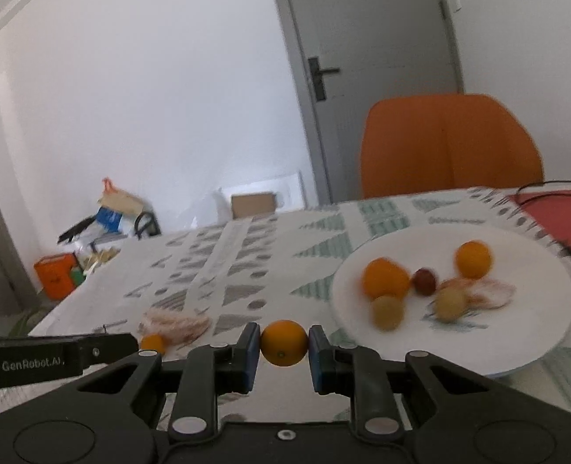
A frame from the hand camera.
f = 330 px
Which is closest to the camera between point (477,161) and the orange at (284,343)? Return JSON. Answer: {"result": "orange at (284,343)"}
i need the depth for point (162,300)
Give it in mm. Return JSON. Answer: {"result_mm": 367}
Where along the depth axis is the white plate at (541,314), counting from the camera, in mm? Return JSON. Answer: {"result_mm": 187}
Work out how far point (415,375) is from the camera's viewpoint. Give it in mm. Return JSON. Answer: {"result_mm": 74}
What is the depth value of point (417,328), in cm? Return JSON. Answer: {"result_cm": 23.7}
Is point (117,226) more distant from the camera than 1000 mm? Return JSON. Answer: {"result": true}
